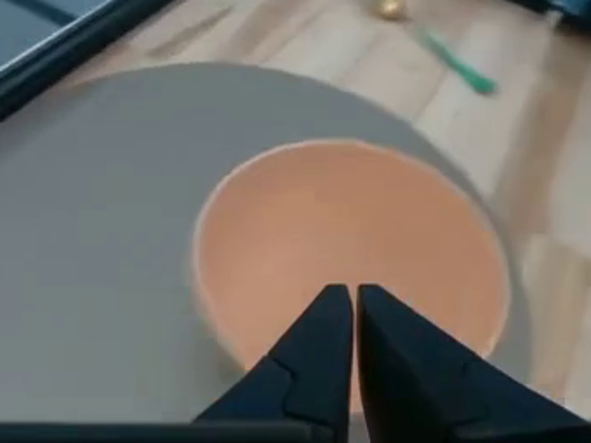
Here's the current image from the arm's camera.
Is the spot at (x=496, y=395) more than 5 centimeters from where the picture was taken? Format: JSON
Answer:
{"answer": true}
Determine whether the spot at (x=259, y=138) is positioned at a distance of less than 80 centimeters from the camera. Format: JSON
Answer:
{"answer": true}
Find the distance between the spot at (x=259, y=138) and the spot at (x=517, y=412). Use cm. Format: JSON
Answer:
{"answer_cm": 36.2}
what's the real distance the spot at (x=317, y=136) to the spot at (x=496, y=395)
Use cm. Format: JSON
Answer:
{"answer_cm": 36.3}
